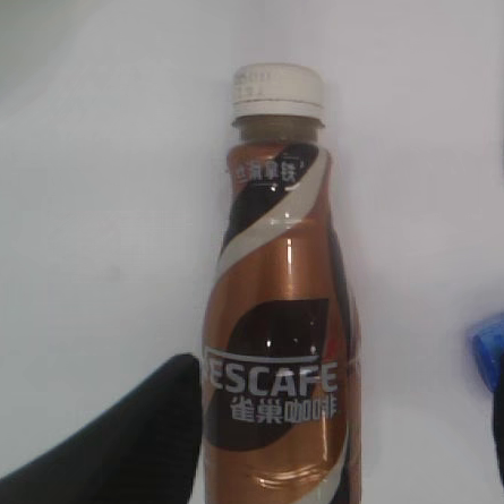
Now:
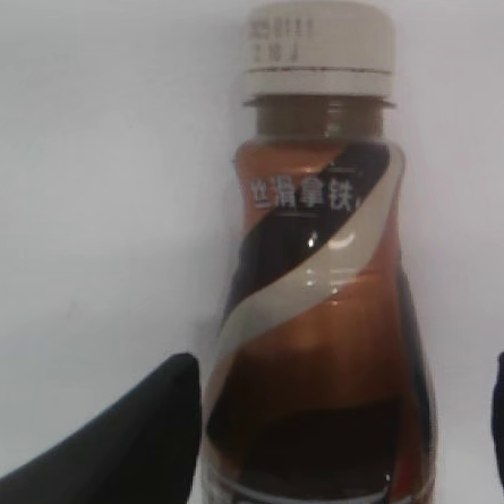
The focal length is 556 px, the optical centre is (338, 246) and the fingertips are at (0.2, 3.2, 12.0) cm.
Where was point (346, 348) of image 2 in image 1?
[293, 265]
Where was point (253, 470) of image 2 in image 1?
[235, 340]
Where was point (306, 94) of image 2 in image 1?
[267, 114]
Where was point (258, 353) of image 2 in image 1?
[240, 270]
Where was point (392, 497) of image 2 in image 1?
[323, 360]
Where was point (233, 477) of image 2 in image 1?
[223, 348]
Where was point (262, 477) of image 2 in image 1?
[241, 344]
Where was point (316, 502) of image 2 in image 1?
[275, 358]
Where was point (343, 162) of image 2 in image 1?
[290, 153]
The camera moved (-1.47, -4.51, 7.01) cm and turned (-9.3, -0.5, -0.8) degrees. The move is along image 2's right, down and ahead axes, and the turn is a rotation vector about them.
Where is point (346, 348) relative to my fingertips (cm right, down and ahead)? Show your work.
Match in image 1: (293, 265)
Lens distortion: small
With the camera's turn undone = (293, 265) rotated by (9.3, 0.5, 0.8) degrees = (298, 174)
Disparity in y = 174 - 348 = -174 px
Pixels from centre = 174 - 246 = -72 px
Depth = (focal length × move down - pixels from centre × move ahead) / disparity = (556 × (-4.51) - (-72) × 7.01) / (-174) = (-2507.56 - (-504.72)) / (-174) = -2002.84 / (-174) = 11.5 cm
Right of the camera = (x - centre x) × depth / focal length = (346 - 338) × 11.5 / 556 = 0.2 cm
Down from the camera = (y - centre y) × depth / focal length = (348 - 246) × 11.5 / 556 = 2.1 cm
Offset = (right, down, depth) - fingertips = (0.2, 2.1, 11.5) - (0.2, 3.2, 12.0) = (0.0, -1.1, -0.5) cm
Between the fingers? maybe
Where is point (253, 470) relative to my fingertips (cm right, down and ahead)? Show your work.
Match in image 1: (235, 340)
Lens distortion: small
With the camera's turn undone = (235, 340) rotated by (9.3, 0.5, 0.8) degrees = (241, 247)
Disparity in y = 247 - 470 = -223 px
Pixels from centre = 247 - 246 = 1 px
Depth = (focal length × move down - pixels from centre × move ahead) / disparity = (556 × (-4.51) - 1 × 7.01) / (-223) = (-2507.56 - 7.01) / (-223) = -2514.57 / (-223) = 11.3 cm
Right of the camera = (x - centre x) × depth / focal length = (253 - 338) × 11.3 / 556 = -1.7 cm
Down from the camera = (y - centre y) × depth / focal length = (470 - 246) × 11.3 / 556 = 4.6 cm
Offset = (right, down, depth) - fingertips = (-1.7, 4.6, 11.3) - (0.2, 3.2, 12.0) = (-1.9, 1.4, -0.7) cm
Between the fingers? maybe
